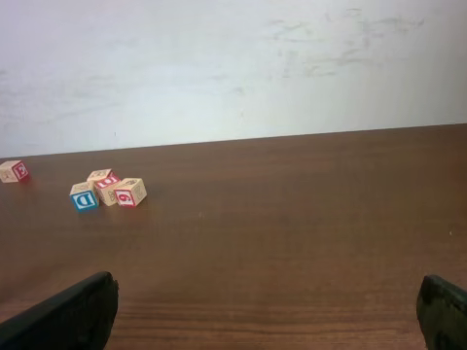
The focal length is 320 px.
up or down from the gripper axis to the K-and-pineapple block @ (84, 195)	down
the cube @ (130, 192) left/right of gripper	left
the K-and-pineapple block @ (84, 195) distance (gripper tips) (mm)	443
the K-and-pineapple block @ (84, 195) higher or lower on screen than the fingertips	higher
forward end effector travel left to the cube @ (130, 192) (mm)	320
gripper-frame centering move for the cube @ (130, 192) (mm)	left: 192, then down: 137
